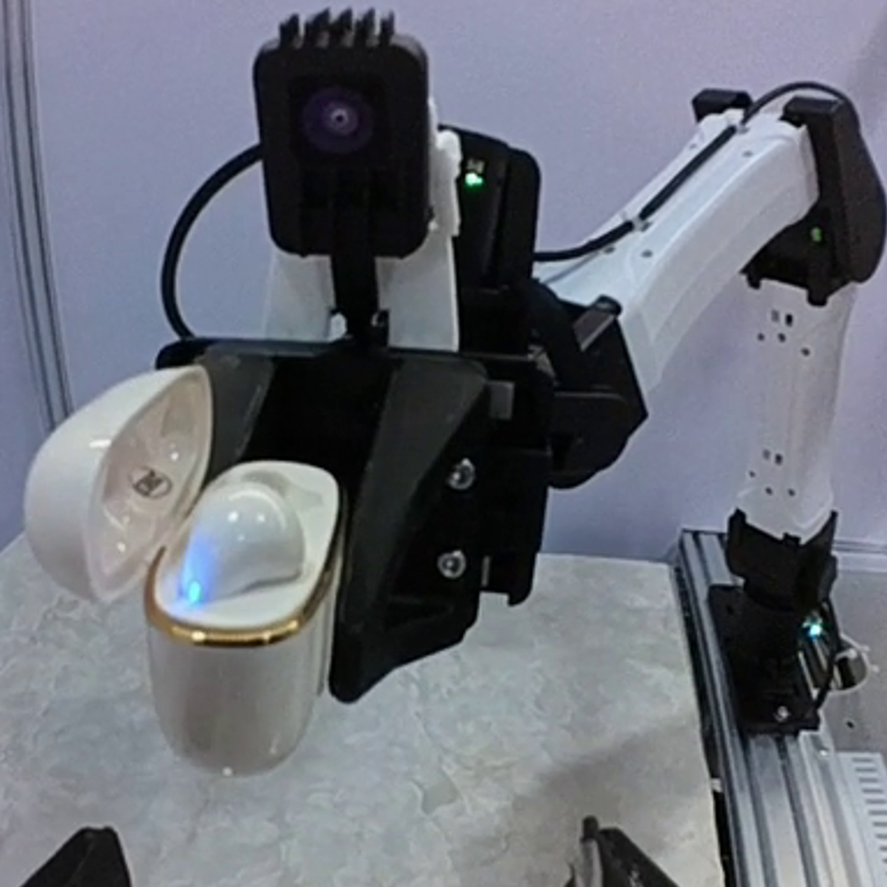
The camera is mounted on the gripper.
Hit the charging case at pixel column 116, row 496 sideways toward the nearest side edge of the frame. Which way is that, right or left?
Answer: left
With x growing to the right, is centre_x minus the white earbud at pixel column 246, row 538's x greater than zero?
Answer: yes
